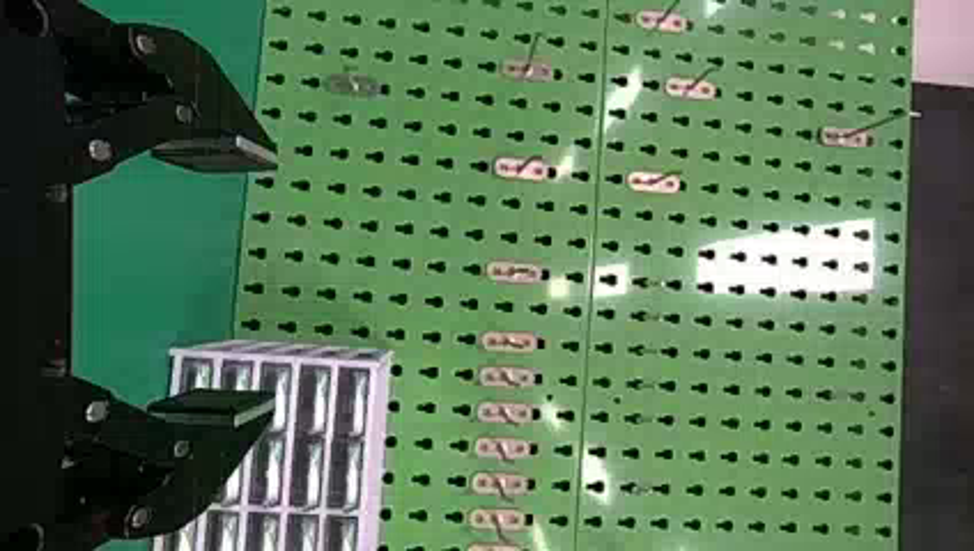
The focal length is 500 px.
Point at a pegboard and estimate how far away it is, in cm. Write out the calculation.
Position in the image: (708, 311)
Endpoints: (242, 275), (901, 275)
Span in the image = 901 - 242 = 659 px
Physical span ~ 98.7 cm
Distance = focal length * physical span / span in the image = 500 * 98.7 / 659 = 74.9 cm
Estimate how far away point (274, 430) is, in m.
0.53
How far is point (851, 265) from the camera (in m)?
0.76
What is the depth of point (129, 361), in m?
0.47
